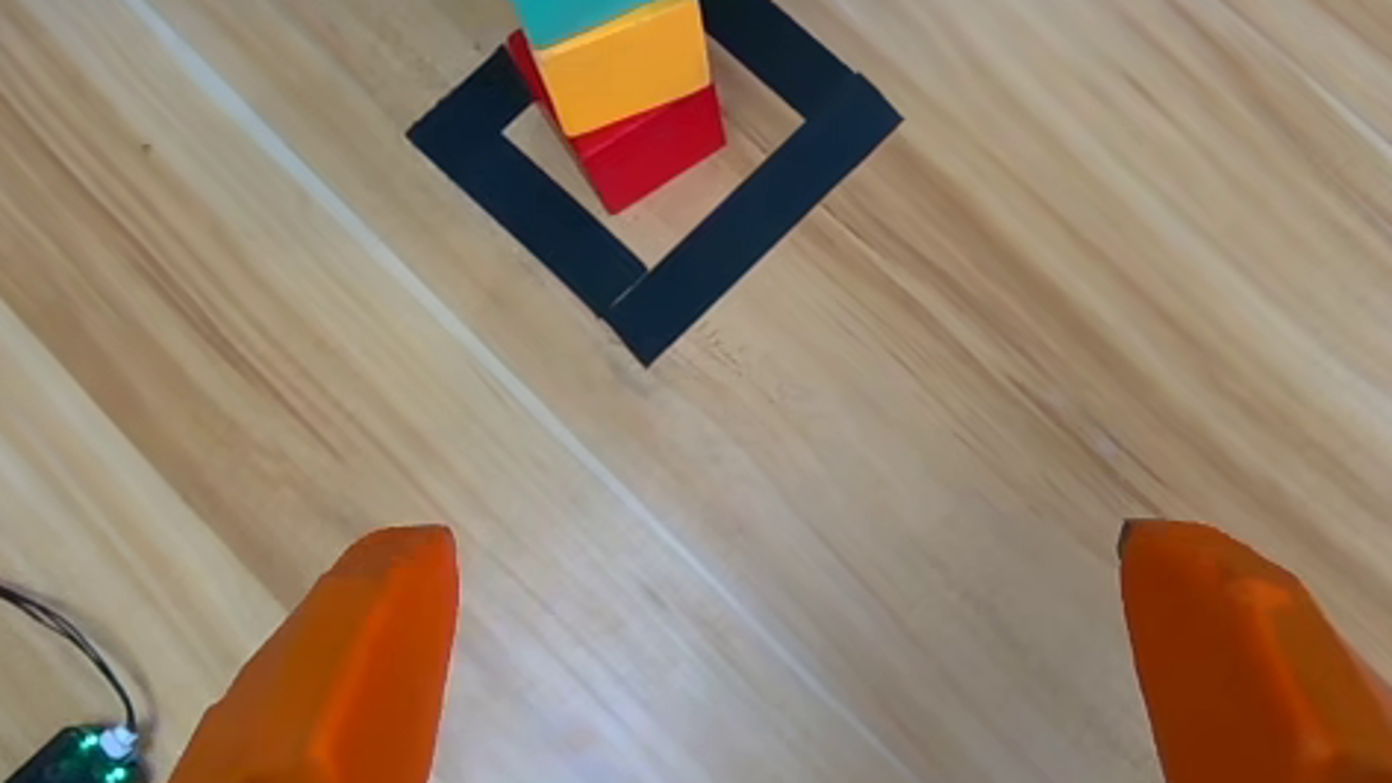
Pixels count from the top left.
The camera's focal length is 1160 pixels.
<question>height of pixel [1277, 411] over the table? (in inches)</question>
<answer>About 0.0 inches</answer>
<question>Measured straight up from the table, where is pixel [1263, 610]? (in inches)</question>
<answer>About 7.8 inches</answer>
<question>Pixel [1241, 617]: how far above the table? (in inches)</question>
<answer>About 7.8 inches</answer>
